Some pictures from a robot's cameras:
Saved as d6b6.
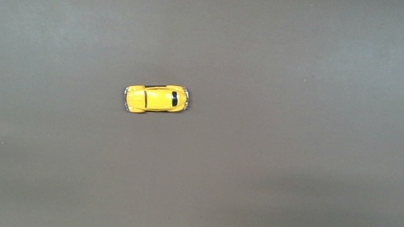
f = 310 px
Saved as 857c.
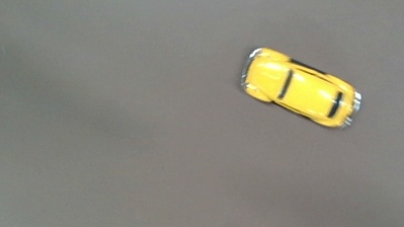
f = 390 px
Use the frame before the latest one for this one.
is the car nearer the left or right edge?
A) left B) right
A)
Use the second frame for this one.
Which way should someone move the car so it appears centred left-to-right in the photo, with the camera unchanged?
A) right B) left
B)
